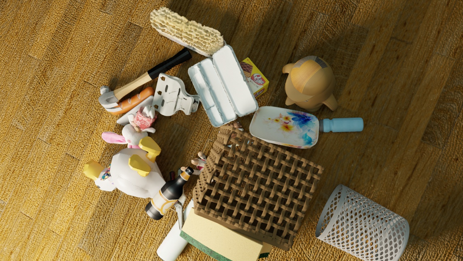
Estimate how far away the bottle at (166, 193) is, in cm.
97.3
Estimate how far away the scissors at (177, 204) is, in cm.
100.3
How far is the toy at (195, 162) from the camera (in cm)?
101.1
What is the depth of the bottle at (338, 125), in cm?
96.0
